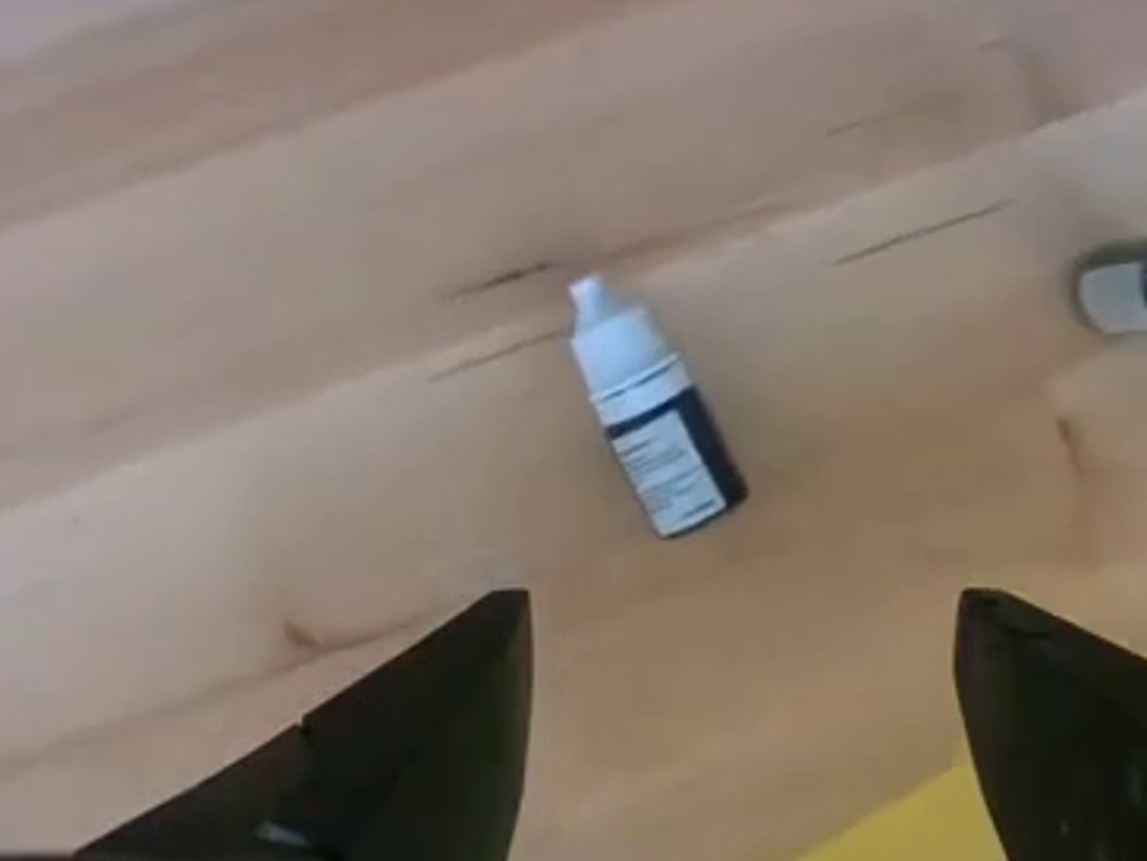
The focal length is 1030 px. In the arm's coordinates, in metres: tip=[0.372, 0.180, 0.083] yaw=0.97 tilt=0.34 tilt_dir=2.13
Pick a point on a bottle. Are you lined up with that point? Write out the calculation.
Bottle: at (652, 410)
Going straight down, the gripper lands at: (659, 544)
Offset right in the picture: about -0.004 m
Offset up in the picture: about 0.027 m
Picture right, in the arm's axes = (cos(yaw), sin(yaw)) = (cos(0.97), sin(0.97)) = (0.565, 0.825)
Picture up, in the arm's axes = (-sin(yaw), cos(yaw)) = (-0.825, 0.565)
Move = offset right * picture right + offset up * picture up = -0.004 * (0.565, 0.825) + 0.027 * (-0.825, 0.565) = (-0.025, 0.012) m
Goal = tip + move = (0.372, 0.180) + (-0.025, 0.012) = (0.347, 0.192) m
Length of the move = sqrt((-0.025)^2 + 0.012^2) = 0.028 m
Lined up (within 0.02 m)? 0.028 >= 0.02, so no
